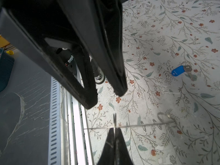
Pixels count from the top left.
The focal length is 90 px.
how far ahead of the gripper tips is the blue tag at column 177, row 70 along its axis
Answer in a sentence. The along-axis distance from the fingertips to the blue tag at column 177, row 70 works out to 21.7 centimeters.
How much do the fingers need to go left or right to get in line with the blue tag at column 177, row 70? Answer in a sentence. The side offset from the fingertips to the blue tag at column 177, row 70 works out to 20.5 centimeters right.
